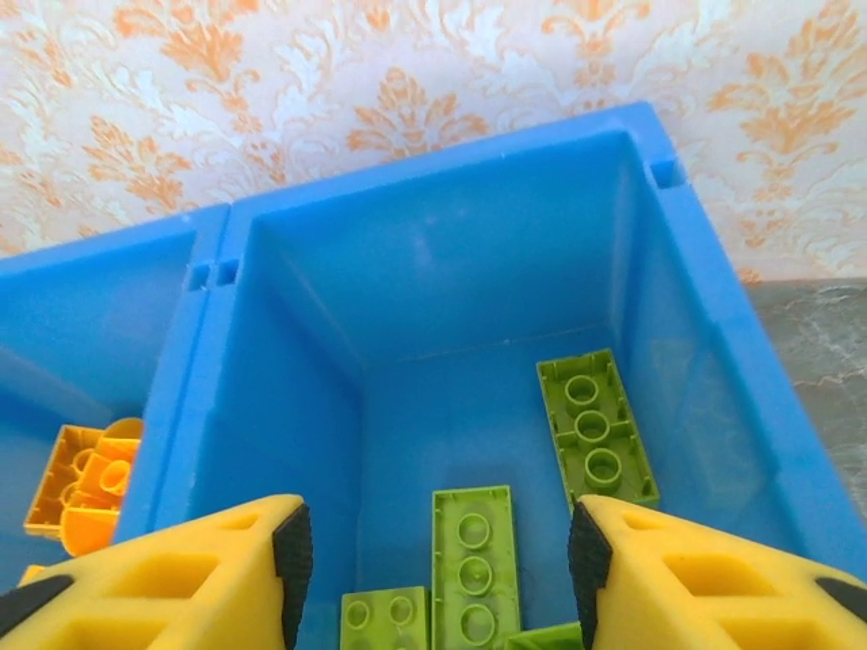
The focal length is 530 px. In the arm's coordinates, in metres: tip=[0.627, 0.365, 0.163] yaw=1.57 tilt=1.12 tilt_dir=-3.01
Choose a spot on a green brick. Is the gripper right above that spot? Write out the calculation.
Green brick: at (474, 562)
Going straight down, the gripper lands at: (529, 617)
Offset right in the image ≈ -0.017 m
Offset up in the image ≈ 0.018 m
Image right, in the arm's axes = (cos(yaw), sin(yaw)) = (cos(1.57), sin(1.57)) = (0.001, 1.000)
Image up, in the arm's axes = (-sin(yaw), cos(yaw)) = (-1.000, 0.001)
Move = offset right × image right + offset up × image up = -0.017 × (0.001, 1.000) + 0.018 × (-1.000, 0.001) = (-0.018, -0.017) m
Target = tip + move = (0.627, 0.365) + (-0.018, -0.017) = (0.609, 0.348) m
Distance to move = √((-0.018)² + (-0.017)²) = 0.025 m
Lined up (within 0.02 m)? 0.025 ≥ 0.02, so no
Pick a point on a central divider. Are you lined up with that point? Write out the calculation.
Central divider: at (203, 352)
Going straight down, the gripper lands at: (529, 617)
Offset right in the image ≈ -0.077 m
Offset up in the image ≈ 0.060 m
Image right, in the arm's axes = (cos(yaw), sin(yaw)) = (cos(1.57), sin(1.57)) = (0.001, 1.000)
Image up, in the arm's axes = (-sin(yaw), cos(yaw)) = (-1.000, 0.001)
Move = offset right × image right + offset up × image up = -0.077 × (0.001, 1.000) + 0.060 × (-1.000, 0.001) = (-0.060, -0.077) m
Target = tip + move = (0.627, 0.365) + (-0.060, -0.077) = (0.567, 0.288) m
Distance to move = √((-0.060)² + (-0.077)²) = 0.098 m
Lined up (within 0.02 m)? 0.098 ≥ 0.02, so no
